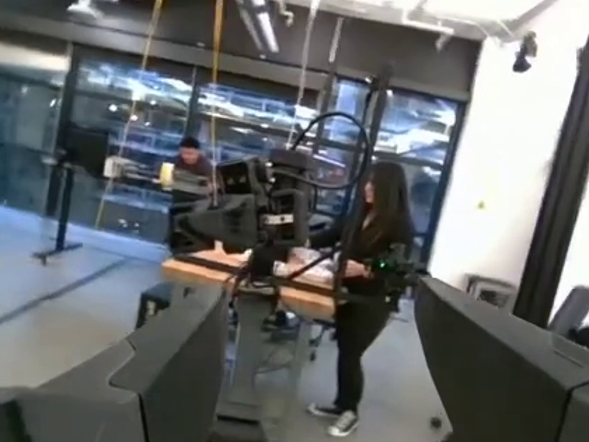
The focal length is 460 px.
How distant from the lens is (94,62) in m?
3.840

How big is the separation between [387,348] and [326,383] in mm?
1034

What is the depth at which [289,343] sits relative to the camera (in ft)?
9.168

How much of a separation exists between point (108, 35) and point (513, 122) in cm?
352.6

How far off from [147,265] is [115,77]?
170.6 centimetres

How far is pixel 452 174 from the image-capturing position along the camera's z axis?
13.151 ft

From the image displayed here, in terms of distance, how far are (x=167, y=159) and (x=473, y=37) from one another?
8.995ft

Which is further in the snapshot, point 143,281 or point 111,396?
point 143,281

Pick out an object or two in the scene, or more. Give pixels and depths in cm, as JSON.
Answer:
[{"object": "person", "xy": [365, 293], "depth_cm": 211.0}]

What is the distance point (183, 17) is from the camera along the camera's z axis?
12.486 ft

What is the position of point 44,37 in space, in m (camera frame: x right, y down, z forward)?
(-2.142, -1.571, 3.769)

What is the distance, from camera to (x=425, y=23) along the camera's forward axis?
143.04 inches

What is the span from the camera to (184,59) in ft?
12.642

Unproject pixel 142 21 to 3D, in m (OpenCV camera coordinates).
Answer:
(-1.298, -1.695, 3.796)

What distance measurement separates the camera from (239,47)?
3841mm

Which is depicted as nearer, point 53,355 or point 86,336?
point 53,355

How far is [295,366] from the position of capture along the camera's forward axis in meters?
2.792

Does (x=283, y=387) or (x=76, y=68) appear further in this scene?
(x=76, y=68)
